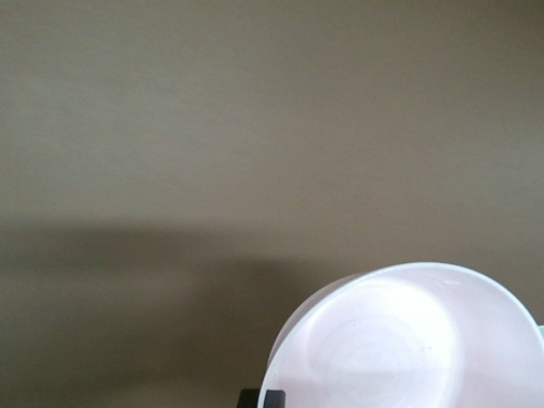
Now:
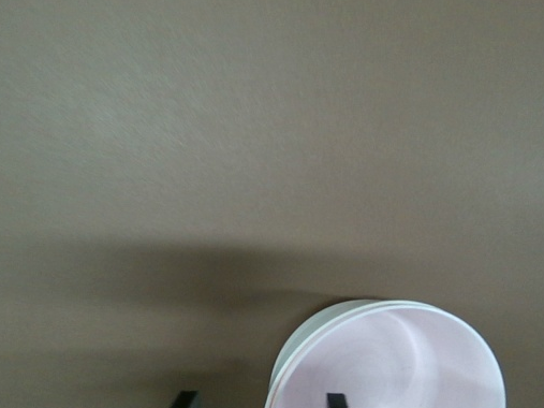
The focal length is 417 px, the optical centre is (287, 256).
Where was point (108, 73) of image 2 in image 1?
[391, 220]
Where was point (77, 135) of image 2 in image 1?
[374, 255]
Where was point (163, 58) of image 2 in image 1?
[416, 208]
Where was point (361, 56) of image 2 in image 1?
[507, 192]
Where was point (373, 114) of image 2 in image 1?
[512, 222]
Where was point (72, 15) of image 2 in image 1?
[377, 192]
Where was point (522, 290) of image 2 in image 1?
out of view
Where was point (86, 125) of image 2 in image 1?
[379, 249]
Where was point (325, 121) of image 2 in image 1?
[489, 230]
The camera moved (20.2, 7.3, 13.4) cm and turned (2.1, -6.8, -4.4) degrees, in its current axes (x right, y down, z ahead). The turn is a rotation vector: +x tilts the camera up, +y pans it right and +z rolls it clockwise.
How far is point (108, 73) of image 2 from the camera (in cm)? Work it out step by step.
In image 1: (391, 220)
Lens distortion: small
Corrected for the turn = (391, 220) rotated by (-2.1, 6.8, 4.4) degrees = (447, 245)
Disparity in x = 447 - 108 = 339 px
Pixels from centre = 447 - 287 = 160 px
Depth = (focal length * move right - pixels from centre * move ahead) / disparity = (417 * 20.2 - 160 * 13.4) / 339 = (8423.4 - 2144) / 339 = 6279.4 / 339 = 18.5 cm
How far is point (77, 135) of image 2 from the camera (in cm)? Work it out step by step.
In image 1: (374, 255)
Lens distortion: small
Corrected for the turn = (374, 255) rotated by (-2.1, 6.8, 4.4) degrees = (426, 279)
Disparity in x = 426 - 77 = 349 px
Pixels from centre = 426 - 287 = 139 px
Depth = (focal length * move right - pixels from centre * move ahead) / disparity = (417 * 20.2 - 139 * 13.4) / 349 = (8423.4 - 1862.6) / 349 = 6560.8 / 349 = 18.8 cm
